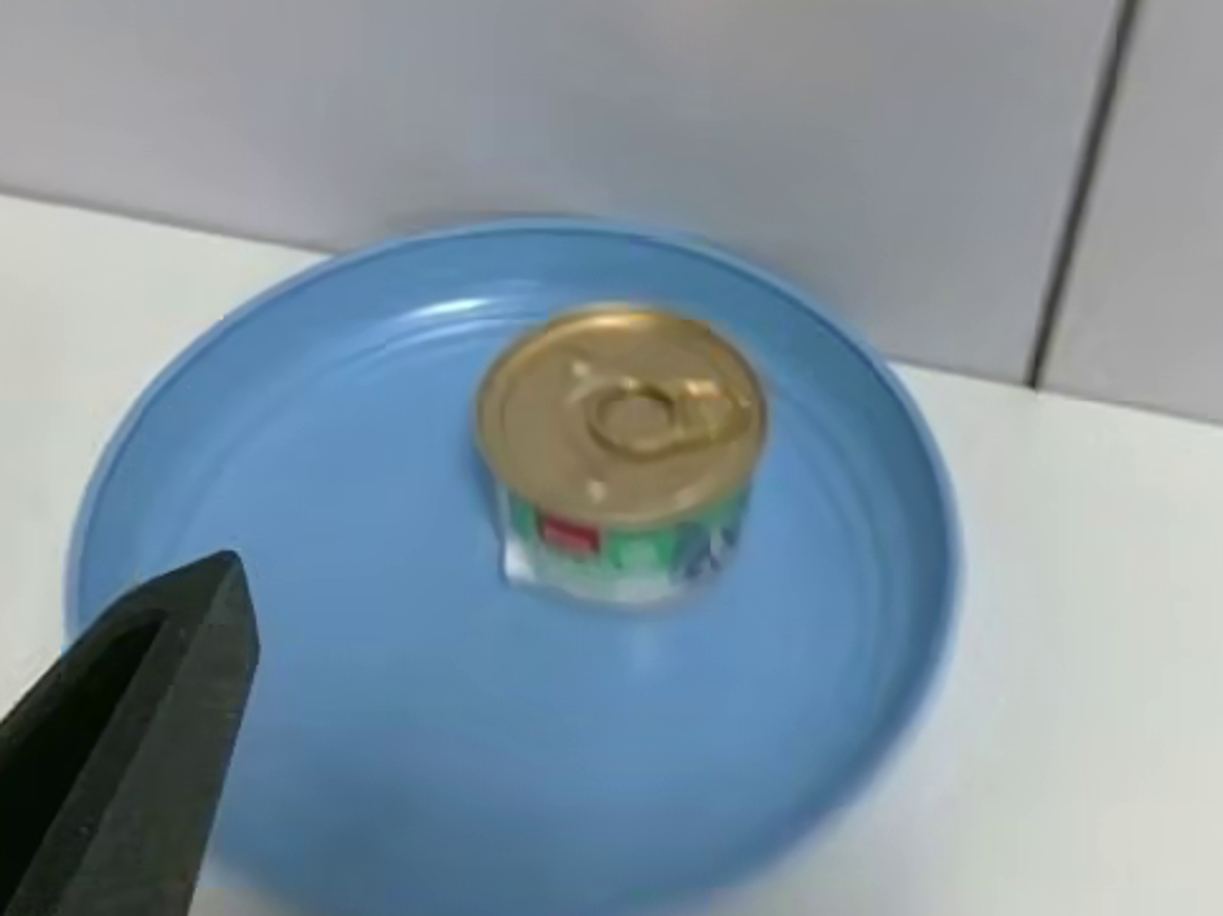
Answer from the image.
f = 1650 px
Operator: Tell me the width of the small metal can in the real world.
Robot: Edge to edge, the small metal can spans 6.3 centimeters.
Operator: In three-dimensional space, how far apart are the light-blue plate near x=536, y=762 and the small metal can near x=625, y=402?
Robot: The segment joining the light-blue plate near x=536, y=762 and the small metal can near x=625, y=402 has a length of 8.4 centimeters.
